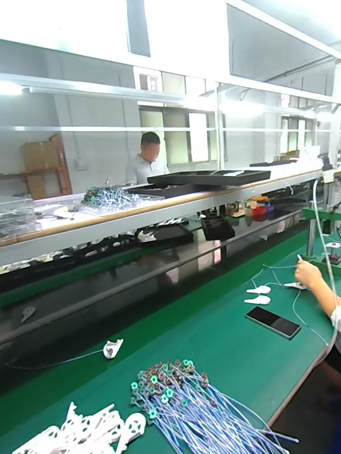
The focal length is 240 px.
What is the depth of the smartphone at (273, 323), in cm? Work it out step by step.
Edge pixels: (250, 310), (297, 333)
Actual size parallel to the image plane: about 18.1 cm
Size in pixels = sqrt((297 - 250)^2 + (333 - 310)^2) = 52 px
Depth = focal length * actual size / size in pixels = 240 * 18.1 / 52 = 83.5 cm
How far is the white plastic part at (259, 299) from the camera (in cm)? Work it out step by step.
Edge pixels: (244, 300), (270, 300)
Actual size parallel to the image plane: about 10.3 cm
Size in pixels = 270 - 244 = 26 px
Depth = focal length * actual size / size in pixels = 240 * 10.3 / 26 = 95.1 cm
